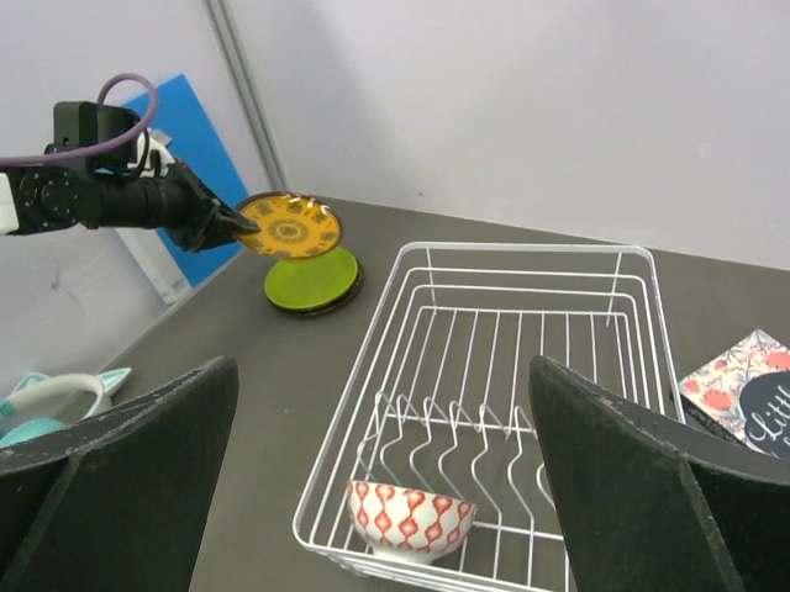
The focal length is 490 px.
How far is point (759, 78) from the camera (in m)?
0.551
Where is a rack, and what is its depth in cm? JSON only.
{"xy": [435, 416], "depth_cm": 57.8}
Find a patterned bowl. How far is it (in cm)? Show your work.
Pixel: (407, 524)
Endpoints: (349, 515), (466, 535)
Span in pixels = sqrt((466 - 349)^2 + (535 - 515)^2) = 119 px
Actual span: about 9.7 cm
Depth = focal length * actual span / span in pixels = 490 * 9.7 / 119 = 39.9 cm
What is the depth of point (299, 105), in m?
0.911
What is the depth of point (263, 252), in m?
0.626
